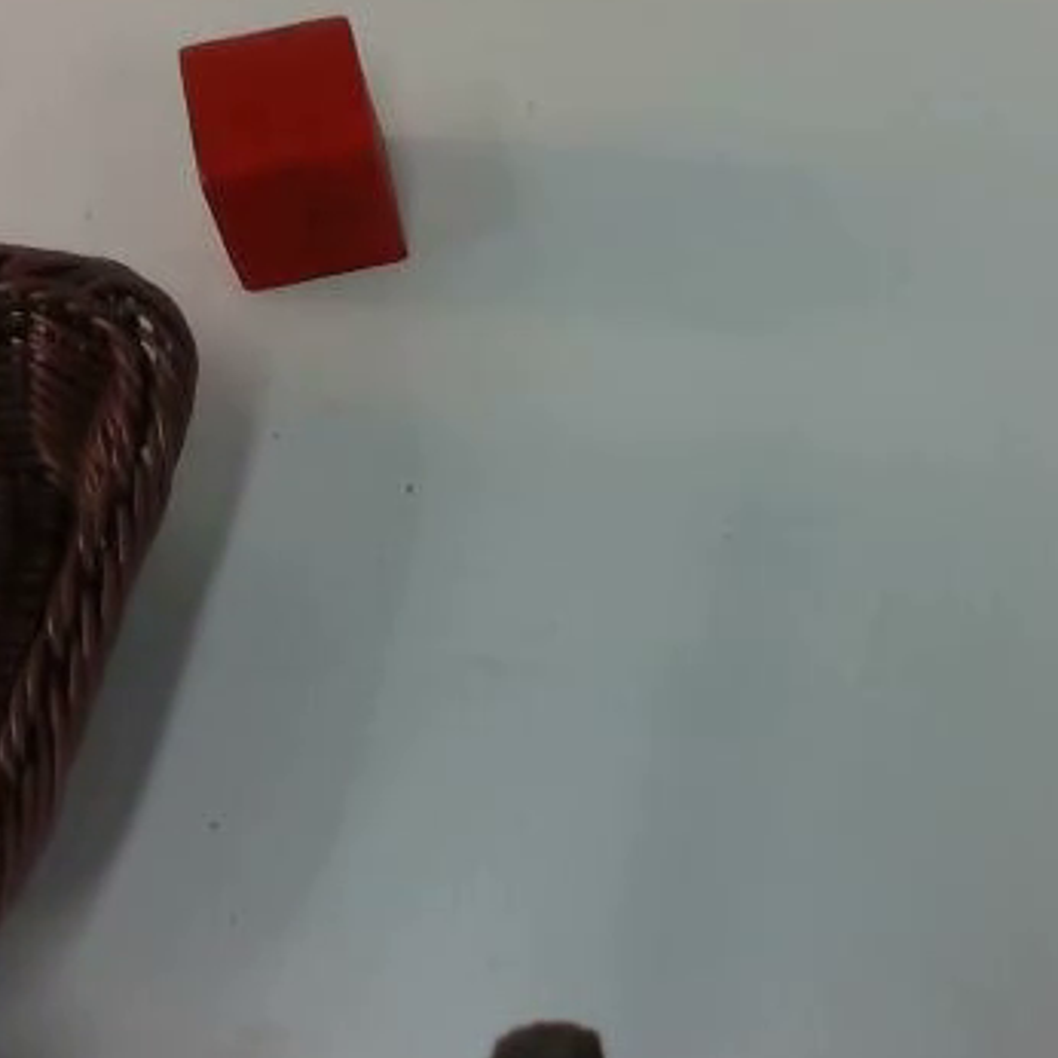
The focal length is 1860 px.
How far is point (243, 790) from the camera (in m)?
0.472
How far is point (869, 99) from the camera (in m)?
0.569
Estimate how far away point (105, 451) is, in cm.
45.0
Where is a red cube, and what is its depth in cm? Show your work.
Pixel: (295, 163)
Endpoints: (266, 33), (317, 275)
Span in the image = sqrt((317 - 266)^2 + (275 - 33)^2) = 247 px
Actual span ≈ 6.7 cm
Depth = focal length * actual span / span in the image = 1860 * 6.7 / 247 = 50.5 cm
